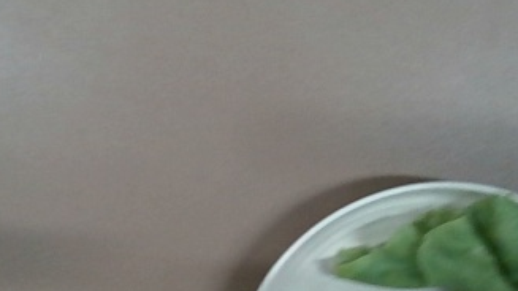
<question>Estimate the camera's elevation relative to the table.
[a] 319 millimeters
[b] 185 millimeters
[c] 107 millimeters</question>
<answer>[a]</answer>
